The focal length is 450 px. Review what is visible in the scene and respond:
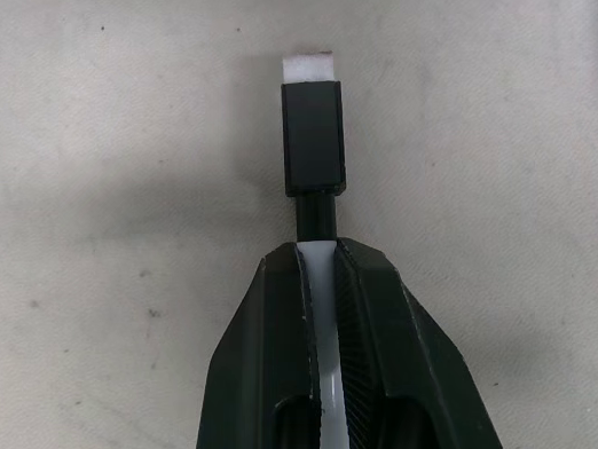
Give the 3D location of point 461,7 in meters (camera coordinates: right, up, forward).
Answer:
(0.040, 0.053, 0.111)

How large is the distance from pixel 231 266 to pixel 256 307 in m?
0.035

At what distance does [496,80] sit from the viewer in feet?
0.358

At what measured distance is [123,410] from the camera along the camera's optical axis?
0.101 m

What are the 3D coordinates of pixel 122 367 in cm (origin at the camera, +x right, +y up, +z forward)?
(-4.0, -3.3, 10.1)

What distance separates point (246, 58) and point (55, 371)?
86 mm

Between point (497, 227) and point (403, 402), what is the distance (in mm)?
61

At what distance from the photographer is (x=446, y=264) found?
105 mm

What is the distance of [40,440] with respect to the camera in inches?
3.94

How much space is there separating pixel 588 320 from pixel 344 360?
64 mm

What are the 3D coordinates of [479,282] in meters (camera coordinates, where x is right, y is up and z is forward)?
(0.041, -0.013, 0.105)

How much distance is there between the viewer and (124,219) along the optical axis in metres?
0.104

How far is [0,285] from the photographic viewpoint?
102 millimetres

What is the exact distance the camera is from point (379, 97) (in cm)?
10.7

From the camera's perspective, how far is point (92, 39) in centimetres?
10.7

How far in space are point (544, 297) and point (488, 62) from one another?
0.057m

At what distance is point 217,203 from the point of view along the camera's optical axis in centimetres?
10.5

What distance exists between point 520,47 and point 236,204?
0.079m
